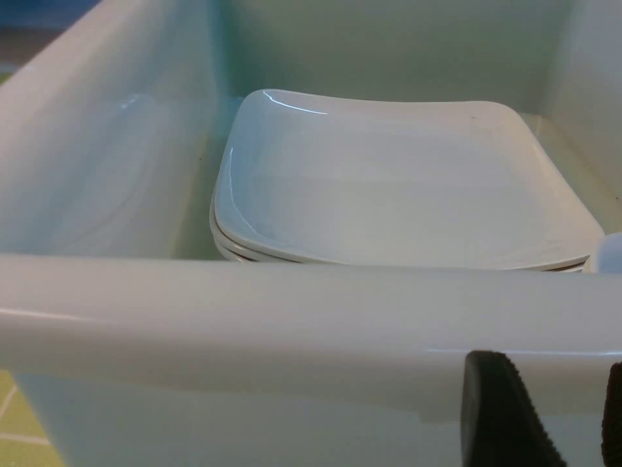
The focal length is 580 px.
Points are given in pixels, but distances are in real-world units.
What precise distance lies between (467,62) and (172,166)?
1.001 ft

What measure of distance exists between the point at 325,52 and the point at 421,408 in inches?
17.37

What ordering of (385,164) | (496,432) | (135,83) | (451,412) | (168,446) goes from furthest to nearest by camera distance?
1. (385,164)
2. (135,83)
3. (168,446)
4. (451,412)
5. (496,432)

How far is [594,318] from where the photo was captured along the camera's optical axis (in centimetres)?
12.5

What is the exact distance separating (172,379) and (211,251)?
0.826 ft

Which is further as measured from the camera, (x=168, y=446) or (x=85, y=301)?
(x=168, y=446)

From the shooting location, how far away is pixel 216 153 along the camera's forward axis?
469 millimetres

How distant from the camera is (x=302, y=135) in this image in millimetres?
438

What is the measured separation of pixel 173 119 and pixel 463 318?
283 mm

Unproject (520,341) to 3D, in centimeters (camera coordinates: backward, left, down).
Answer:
(-12.0, -4.4, 2.3)

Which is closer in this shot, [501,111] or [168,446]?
[168,446]

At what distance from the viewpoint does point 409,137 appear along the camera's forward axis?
44.3 cm

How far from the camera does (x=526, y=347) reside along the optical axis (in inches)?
4.69

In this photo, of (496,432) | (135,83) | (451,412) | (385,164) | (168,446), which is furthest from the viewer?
(385,164)

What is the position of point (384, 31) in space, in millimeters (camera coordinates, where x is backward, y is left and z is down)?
(-511, -64, -176)

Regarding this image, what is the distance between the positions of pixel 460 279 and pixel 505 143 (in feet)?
1.055

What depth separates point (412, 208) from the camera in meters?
0.378

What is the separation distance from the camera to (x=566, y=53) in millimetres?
521

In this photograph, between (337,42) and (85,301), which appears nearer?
(85,301)

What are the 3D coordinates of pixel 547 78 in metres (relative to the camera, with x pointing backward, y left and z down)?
(-0.542, -0.222, -0.146)

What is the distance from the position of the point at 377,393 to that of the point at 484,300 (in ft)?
0.106

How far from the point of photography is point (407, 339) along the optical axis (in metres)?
0.123

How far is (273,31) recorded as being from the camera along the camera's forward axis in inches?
19.93
